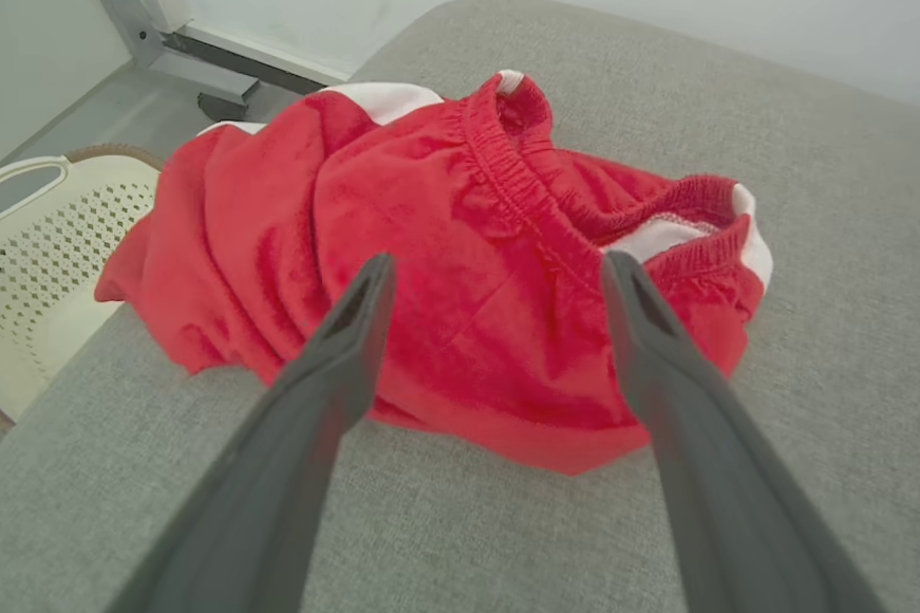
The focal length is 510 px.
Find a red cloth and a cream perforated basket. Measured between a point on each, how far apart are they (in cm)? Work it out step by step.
Red cloth: at (259, 254), depth ≈ 19.2 cm
Cream perforated basket: at (27, 264), depth ≈ 53.2 cm
Difference across the image ≈ 41.4 cm
Depth difference = 53.2 - 19.2 = 34.0 cm
Straight-line distance = √(difference across the image² + depth difference²) = √(41.4² + 34.0²) = 53.6 cm
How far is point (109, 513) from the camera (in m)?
0.176
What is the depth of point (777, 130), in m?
0.288
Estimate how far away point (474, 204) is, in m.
0.189
